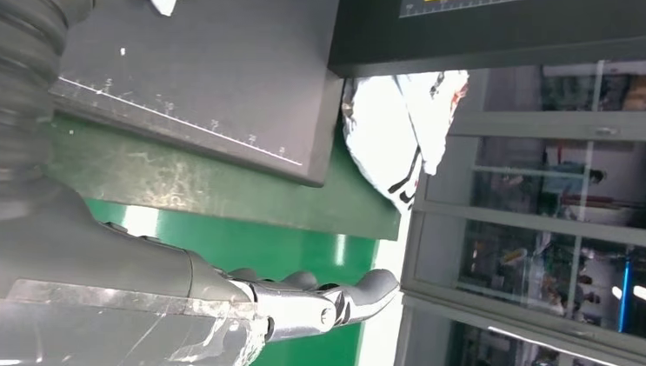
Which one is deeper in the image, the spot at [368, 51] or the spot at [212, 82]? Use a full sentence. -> Out of the spot at [212, 82] and the spot at [368, 51], the one further from the camera is the spot at [368, 51].
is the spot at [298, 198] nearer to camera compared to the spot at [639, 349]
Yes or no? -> yes
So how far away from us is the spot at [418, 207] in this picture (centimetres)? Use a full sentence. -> From the viewpoint of this photo, the spot at [418, 207] is 236.1 cm away.
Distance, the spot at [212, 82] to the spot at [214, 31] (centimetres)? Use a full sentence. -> The segment joining the spot at [212, 82] and the spot at [214, 31] has a length of 4.4 cm.
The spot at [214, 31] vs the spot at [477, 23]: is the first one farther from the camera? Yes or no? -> no
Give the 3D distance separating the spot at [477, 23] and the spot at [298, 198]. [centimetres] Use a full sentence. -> Going straight from the spot at [477, 23] to the spot at [298, 198] covers 28.7 cm.
